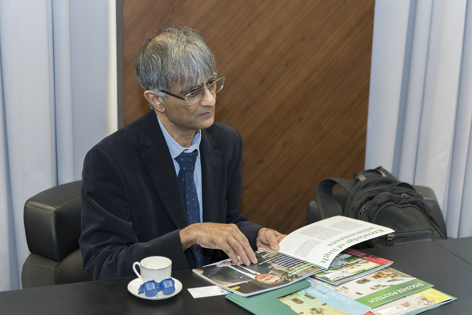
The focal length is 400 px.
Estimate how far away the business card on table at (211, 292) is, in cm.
98.2
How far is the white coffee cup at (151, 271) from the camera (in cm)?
96.6
